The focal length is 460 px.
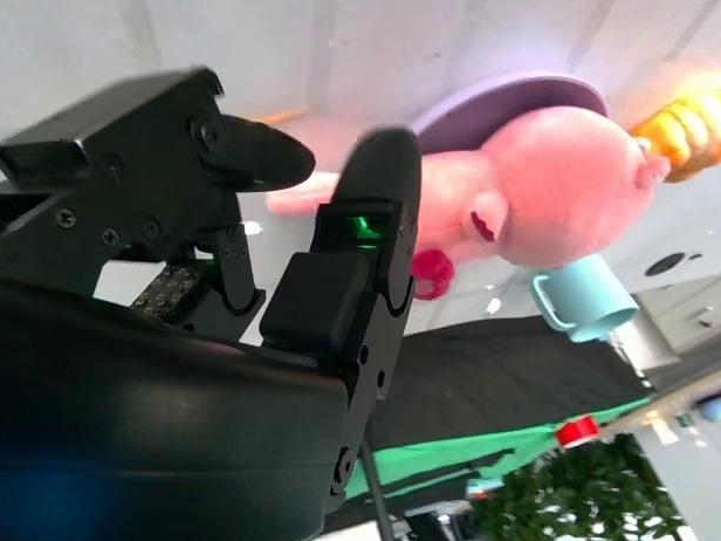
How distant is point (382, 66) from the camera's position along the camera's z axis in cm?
27.1

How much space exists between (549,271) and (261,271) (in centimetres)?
33.3

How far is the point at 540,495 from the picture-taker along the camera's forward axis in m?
3.97

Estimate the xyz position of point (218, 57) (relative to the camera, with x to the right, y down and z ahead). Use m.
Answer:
(-0.073, -0.109, 0.236)

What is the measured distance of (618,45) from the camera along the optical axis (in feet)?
1.03

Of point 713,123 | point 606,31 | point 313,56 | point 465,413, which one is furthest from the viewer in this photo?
point 465,413

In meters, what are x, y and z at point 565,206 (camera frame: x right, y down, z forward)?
(0.120, -0.037, 0.270)

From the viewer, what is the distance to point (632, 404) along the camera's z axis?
43.01 inches

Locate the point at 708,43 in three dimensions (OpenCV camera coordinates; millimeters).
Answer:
(257, -167, 339)

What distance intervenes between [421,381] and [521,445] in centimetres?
35.7

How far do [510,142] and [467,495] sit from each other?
5.130ft

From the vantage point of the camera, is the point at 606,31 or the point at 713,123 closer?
the point at 606,31

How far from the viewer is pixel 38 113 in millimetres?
228

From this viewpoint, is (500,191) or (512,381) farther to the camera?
(512,381)

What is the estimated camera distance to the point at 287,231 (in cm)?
36.7

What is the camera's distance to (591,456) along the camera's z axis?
3894mm

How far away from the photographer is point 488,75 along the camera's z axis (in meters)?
0.30

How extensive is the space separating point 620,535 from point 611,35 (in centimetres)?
457.6

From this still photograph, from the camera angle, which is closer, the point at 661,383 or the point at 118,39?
the point at 118,39

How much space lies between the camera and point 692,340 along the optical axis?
6.323 feet

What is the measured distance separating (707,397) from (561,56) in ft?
7.86

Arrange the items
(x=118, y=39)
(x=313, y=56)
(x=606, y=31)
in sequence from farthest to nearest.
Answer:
(x=606, y=31) → (x=313, y=56) → (x=118, y=39)

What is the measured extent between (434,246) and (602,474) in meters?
4.43
